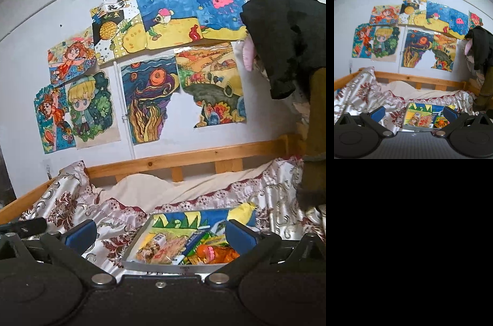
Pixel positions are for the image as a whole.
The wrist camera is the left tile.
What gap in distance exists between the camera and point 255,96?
0.768m

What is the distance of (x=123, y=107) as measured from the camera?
2.893 feet

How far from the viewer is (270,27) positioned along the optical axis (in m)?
0.389

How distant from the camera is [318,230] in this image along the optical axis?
1.134 feet

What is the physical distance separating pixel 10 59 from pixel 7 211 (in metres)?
1.066

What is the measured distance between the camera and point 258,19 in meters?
0.413

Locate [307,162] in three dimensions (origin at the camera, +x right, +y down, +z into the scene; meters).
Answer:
(0.353, -0.006, 0.396)

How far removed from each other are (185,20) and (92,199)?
0.876 m

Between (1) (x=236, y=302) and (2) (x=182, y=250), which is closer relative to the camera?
(1) (x=236, y=302)

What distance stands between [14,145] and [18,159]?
9.8 centimetres

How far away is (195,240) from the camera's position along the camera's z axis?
50.8 centimetres

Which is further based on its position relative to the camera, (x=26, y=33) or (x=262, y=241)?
(x=26, y=33)

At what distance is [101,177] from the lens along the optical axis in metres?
0.922

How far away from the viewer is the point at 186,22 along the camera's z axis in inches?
28.55

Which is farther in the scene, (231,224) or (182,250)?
(182,250)

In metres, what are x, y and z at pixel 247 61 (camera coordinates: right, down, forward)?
(0.273, -0.334, 0.552)

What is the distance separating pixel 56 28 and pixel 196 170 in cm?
109.2
